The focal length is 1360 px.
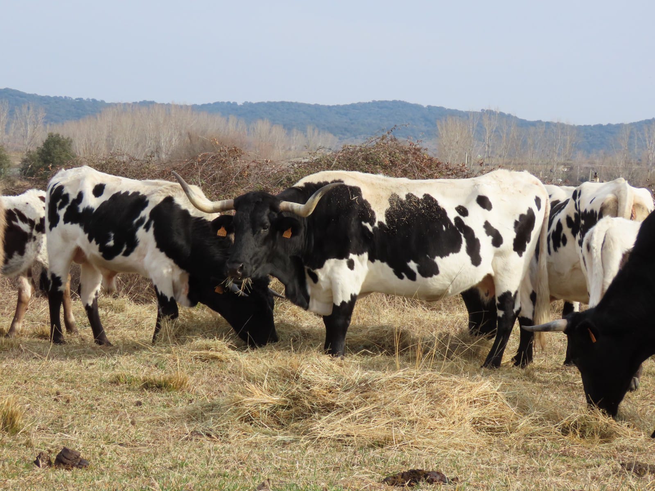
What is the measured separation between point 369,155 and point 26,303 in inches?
380

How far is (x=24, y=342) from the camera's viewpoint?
644 inches

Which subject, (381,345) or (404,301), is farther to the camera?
(404,301)

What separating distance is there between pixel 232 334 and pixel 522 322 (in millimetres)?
3619

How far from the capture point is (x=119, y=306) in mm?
20719

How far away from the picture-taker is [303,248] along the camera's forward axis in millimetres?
14930

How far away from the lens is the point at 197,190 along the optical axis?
17047 mm

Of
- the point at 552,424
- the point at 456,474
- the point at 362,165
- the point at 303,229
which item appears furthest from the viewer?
the point at 362,165

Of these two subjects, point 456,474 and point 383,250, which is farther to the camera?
point 383,250

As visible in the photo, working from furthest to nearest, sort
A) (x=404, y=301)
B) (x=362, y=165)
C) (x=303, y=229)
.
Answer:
(x=362, y=165) > (x=404, y=301) > (x=303, y=229)

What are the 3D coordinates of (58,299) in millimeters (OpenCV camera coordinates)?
(-3387, 684, 17141)

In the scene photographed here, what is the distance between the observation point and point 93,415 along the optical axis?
10625 mm

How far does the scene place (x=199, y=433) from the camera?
392 inches

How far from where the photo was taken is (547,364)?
1547cm

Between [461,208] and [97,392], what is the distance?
16.9 feet

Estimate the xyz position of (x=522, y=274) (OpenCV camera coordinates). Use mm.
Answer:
(2254, 338, 15719)

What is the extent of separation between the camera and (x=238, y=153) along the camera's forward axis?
28.0 meters

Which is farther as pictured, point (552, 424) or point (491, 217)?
point (491, 217)

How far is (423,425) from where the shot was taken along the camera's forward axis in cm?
999

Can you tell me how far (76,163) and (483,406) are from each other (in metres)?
23.5

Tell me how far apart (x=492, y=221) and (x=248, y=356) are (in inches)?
125

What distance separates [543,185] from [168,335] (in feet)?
17.1

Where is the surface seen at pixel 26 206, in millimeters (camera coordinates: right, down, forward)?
(-4238, -545, 19172)
